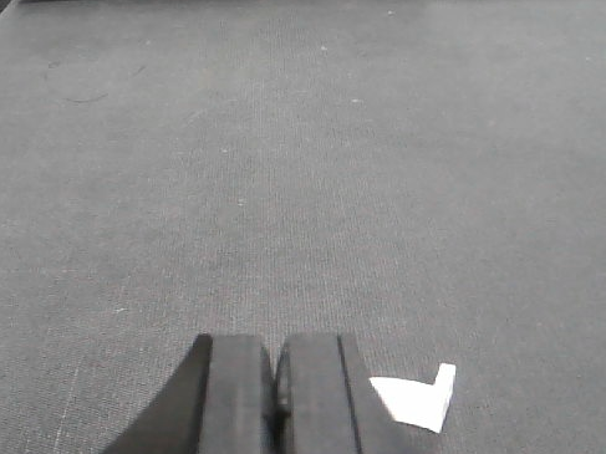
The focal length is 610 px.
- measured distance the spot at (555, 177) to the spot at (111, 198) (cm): 33.9
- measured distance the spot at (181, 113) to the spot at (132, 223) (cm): 15.2
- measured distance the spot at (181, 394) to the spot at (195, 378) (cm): 0.4
